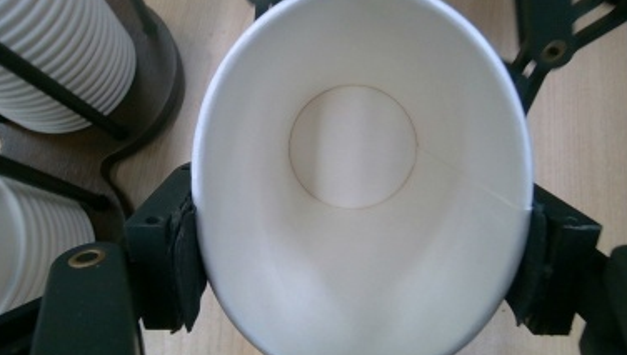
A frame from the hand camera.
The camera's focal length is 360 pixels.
- What's the extra depth of the white paper cup at pixel (x=359, y=177) beyond the spot at pixel (x=522, y=294)?
- approximately 4.1 centimetres
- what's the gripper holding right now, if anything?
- it's got a white paper cup between its dark jaws.
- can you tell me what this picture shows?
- a view down into an empty white paper cup held by a dark gripper over a light wood surface, with stacks of white ribbed items in a dark rack on the left.
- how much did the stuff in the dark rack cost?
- can't tell from a photo
